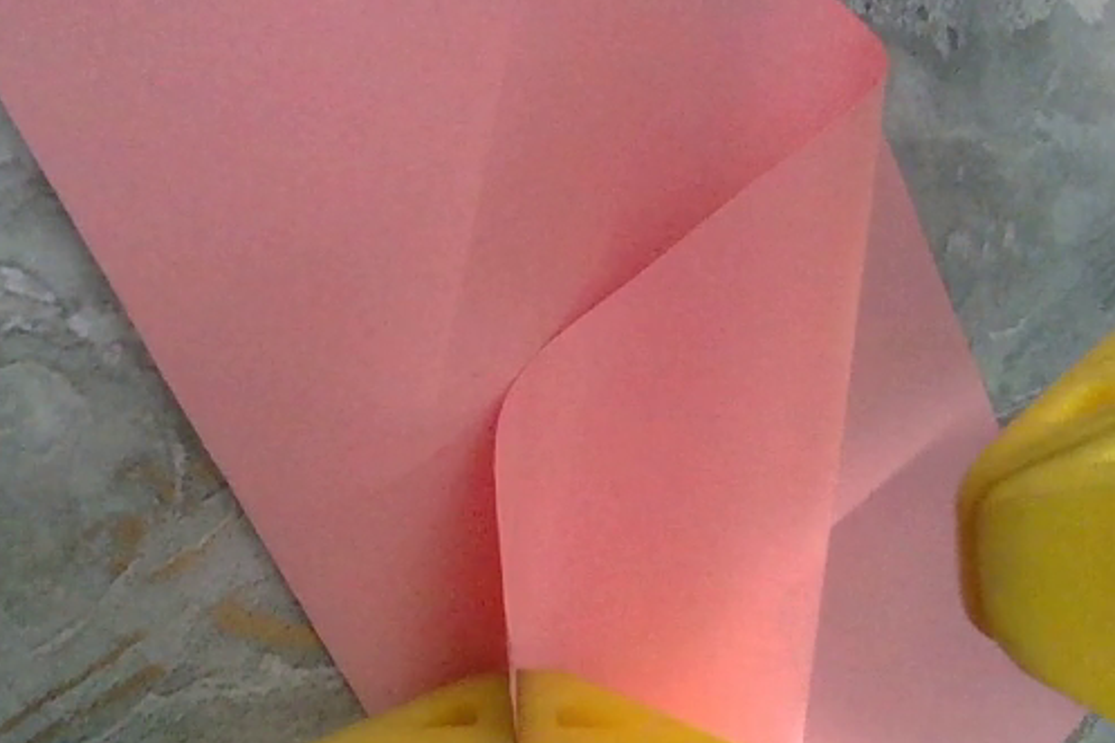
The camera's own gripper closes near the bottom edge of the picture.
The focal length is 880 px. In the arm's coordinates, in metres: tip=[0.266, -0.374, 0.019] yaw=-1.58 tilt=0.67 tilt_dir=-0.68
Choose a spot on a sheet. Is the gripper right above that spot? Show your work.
Sheet: pixel (689, 459)
Going straight down, the gripper lands at: (500, 717)
Offset right in the picture ≈ 0.024 m
Offset up in the picture ≈ 0.028 m
Picture right, in the arm's axes = (cos(yaw), sin(yaw)) = (cos(-1.58), sin(-1.58)) = (-0.009, -1.000)
Picture up, in the arm's axes = (-sin(yaw), cos(yaw)) = (1.000, -0.009)
Move = offset right * picture right + offset up * picture up = 0.024 * (-0.009, -1.000) + 0.028 * (1.000, -0.009) = (0.028, -0.024) m
New position = tip + move = (0.266, -0.374) + (0.028, -0.024) = (0.294, -0.398) m
Length of the move = sqrt(0.028^2 + (-0.024)^2) = 0.037 m
Lined up (within 0.02 m)? 0.037 >= 0.02, so no
